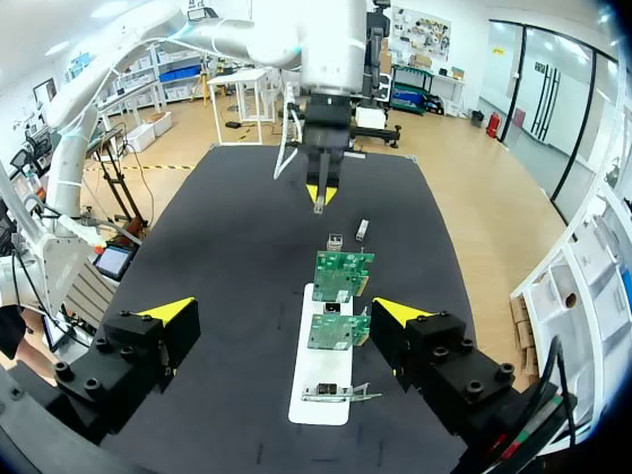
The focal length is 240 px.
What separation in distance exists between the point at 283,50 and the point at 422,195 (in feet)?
1.588

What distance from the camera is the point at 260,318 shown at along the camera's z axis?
354mm

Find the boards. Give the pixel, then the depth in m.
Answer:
(342,332), 0.249 m

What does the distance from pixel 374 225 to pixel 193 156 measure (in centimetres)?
224.5

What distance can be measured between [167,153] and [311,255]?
8.419ft

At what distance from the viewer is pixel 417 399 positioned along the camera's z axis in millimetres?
271

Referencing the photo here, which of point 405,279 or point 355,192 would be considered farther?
point 355,192

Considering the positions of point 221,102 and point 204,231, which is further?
point 221,102

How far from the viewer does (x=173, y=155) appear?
2.142 m

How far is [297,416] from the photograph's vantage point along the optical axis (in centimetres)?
25.6

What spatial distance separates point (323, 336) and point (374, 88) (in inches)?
99.28

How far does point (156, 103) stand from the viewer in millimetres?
2604

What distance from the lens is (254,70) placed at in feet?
6.300

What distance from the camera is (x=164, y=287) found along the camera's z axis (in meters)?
0.367

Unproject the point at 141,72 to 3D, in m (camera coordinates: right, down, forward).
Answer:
(-3.394, -3.222, 2.918)

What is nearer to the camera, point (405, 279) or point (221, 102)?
point (405, 279)

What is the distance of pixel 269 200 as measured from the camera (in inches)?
21.20

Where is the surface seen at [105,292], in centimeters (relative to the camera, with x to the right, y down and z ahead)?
(-67.1, 20.1, 53.5)
